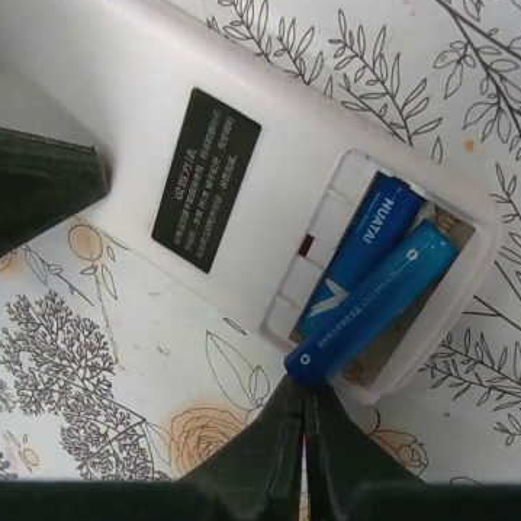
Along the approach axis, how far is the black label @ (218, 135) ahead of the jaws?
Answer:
Something like 0.021 meters.
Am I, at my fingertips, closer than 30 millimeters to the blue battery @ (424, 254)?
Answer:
No.
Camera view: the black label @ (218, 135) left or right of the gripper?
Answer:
From what I can see, left.
